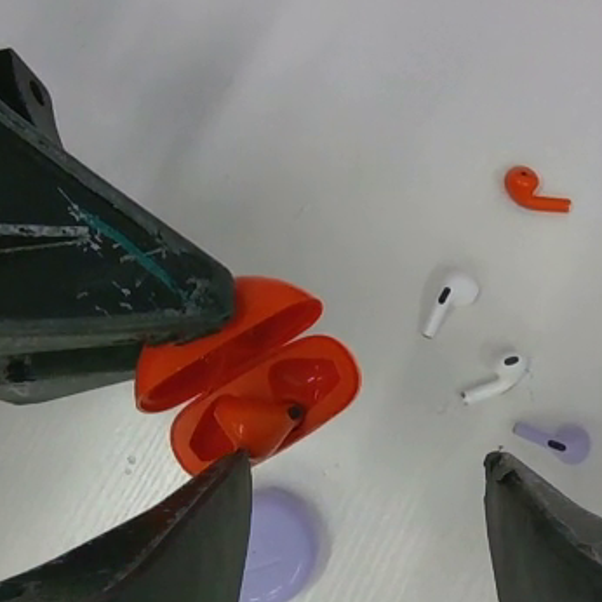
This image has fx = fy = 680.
Q1. Would the lavender earbud located at (x=554, y=439) get closer to the centre if the camera's view shifted left?
A: no B: yes
A1. A

Q2. Cropping slivers off the image's upper edge, which object is lost sooner, the loose red earbud located at (x=528, y=188) or the white earbuds located at (x=449, y=300)?
A: the white earbuds B: the loose red earbud
A2. B

Q3. To switch this shot from landscape to portrait, suppose you rotate it a quarter turn to the right, clockwise. Would the white earbuds located at (x=449, y=300) then sit above or below the lavender earbud located at (x=554, y=439)?
A: below B: above
A3. B

